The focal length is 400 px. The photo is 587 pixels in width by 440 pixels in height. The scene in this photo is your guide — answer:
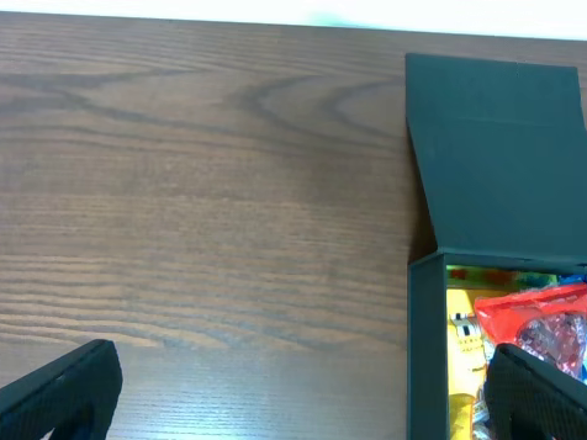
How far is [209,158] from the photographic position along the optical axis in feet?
1.358

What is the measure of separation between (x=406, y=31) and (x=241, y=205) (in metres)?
0.280

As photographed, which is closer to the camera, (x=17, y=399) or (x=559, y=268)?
(x=17, y=399)

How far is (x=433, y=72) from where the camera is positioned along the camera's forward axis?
44.6 centimetres

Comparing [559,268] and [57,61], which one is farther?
[57,61]

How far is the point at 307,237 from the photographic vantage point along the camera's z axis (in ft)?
1.299

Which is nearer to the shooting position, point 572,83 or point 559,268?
point 559,268

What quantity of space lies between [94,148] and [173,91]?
0.330 feet

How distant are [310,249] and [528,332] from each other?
0.643 ft

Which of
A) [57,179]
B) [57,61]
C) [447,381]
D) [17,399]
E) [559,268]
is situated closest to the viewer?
[17,399]

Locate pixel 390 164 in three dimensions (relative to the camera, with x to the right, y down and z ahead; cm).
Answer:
(10.1, -5.8, 41.8)

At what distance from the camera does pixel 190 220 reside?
15.63 inches

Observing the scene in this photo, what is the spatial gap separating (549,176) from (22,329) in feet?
1.685

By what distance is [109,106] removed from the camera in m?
0.425

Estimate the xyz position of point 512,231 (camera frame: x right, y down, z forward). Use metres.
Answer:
(0.183, 0.009, 0.330)

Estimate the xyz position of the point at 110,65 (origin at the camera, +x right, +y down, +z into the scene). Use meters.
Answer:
(-0.199, -0.168, 0.437)

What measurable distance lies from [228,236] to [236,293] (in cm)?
5.7

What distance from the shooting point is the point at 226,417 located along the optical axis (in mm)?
354

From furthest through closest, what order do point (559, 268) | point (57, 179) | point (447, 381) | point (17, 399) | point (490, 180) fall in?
point (57, 179) > point (490, 180) > point (559, 268) > point (447, 381) > point (17, 399)

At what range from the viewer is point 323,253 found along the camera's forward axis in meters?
0.393

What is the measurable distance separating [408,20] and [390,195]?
215mm

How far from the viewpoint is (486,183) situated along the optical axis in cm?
36.5

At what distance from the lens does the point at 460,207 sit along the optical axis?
34.3 cm
